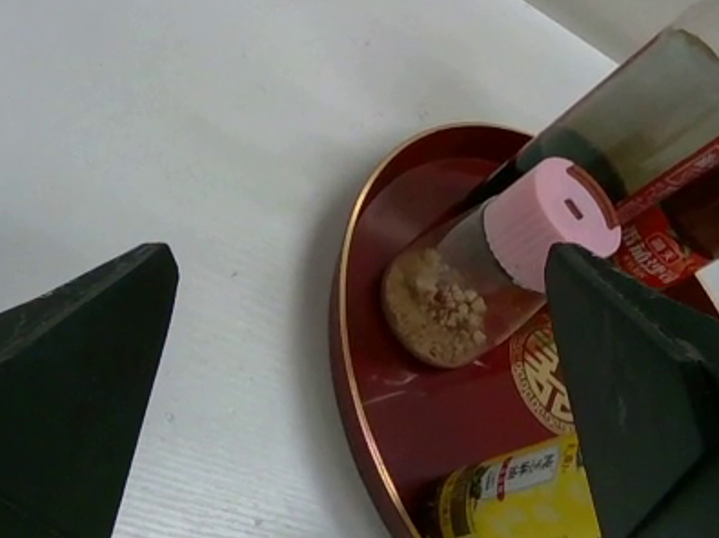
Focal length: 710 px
you're the gripper. is the labelled sauce bottle seen at column 718, row 75 less than 0.3 metres from your fingertips?
yes
Tell me how much farther the gripper must advance to line up with the tray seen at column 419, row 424. Give it in m. Answer in a sentence.
To be level with the tray, the gripper must still advance 0.036 metres.
Tell me the sideways distance I'd have to cover to line up with the tray. Give it in m. Answer in a sentence.
The side-to-side move that centers the gripper on the tray is 0.023 metres right.
How far the fingers are from the yellow bottle seen at column 512, row 515, in m? Answer in a sentence.
Measured at the fingertips, my distance to the yellow bottle seen at column 512, row 515 is 0.157 metres.
Given the gripper's current pointing direction, how far ahead of the fingertips is the pink-capped jar, in m? Answer in a sentence.
Depth-wise, along the approach, the pink-capped jar lies in front of the fingers by 0.077 metres.
